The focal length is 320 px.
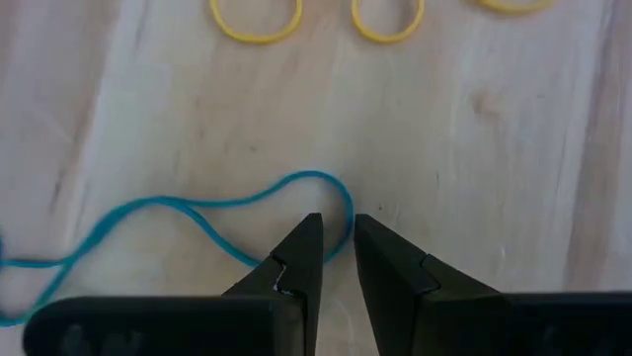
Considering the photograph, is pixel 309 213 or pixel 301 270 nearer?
pixel 301 270

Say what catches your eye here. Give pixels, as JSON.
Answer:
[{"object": "long teal band", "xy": [194, 215]}]

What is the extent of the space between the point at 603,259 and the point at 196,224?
5.36 inches

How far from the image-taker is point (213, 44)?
12.2 centimetres

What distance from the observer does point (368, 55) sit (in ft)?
0.379

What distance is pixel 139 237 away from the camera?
118mm

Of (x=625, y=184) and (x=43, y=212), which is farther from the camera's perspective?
(x=43, y=212)

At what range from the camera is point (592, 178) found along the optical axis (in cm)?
10.4

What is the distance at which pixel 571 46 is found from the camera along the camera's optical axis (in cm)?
10.8

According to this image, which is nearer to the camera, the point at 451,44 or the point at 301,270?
the point at 301,270

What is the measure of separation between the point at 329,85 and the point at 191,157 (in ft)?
0.188

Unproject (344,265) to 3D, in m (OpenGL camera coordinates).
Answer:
(0.010, -0.030, -0.110)

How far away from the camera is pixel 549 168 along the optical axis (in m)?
0.105

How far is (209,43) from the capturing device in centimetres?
12.3

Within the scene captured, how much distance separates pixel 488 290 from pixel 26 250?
157 millimetres

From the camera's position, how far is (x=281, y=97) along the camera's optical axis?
0.118 m

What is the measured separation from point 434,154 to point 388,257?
5.1 centimetres

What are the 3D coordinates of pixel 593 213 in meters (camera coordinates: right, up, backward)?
(0.091, -0.012, -0.103)
